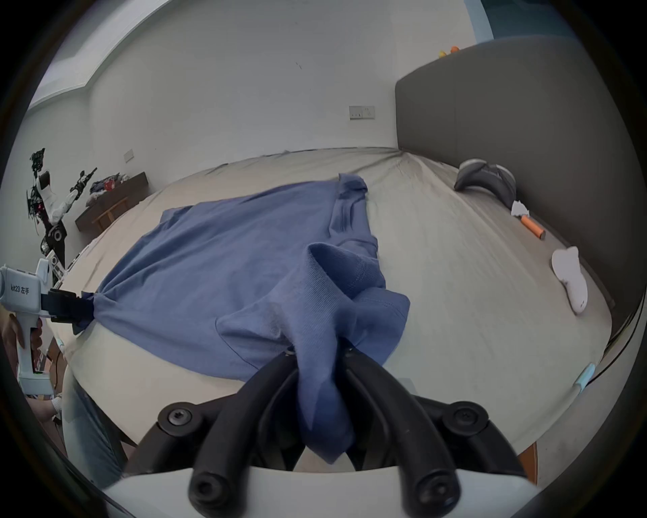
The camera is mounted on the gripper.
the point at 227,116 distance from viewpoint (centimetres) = 100.6
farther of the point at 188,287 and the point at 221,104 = point at 221,104
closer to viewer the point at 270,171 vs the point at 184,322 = point at 184,322
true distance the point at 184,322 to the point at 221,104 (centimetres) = 152.2
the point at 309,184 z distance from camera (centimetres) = 39.3
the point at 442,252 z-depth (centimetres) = 21.2
